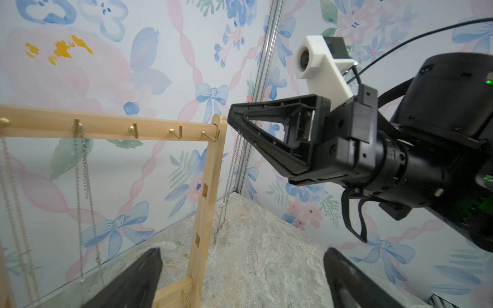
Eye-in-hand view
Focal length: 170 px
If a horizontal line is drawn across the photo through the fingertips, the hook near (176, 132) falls above it.
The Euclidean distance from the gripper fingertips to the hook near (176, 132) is 6.1 inches.
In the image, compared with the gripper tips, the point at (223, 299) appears lower.
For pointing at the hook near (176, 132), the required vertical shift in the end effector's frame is up.
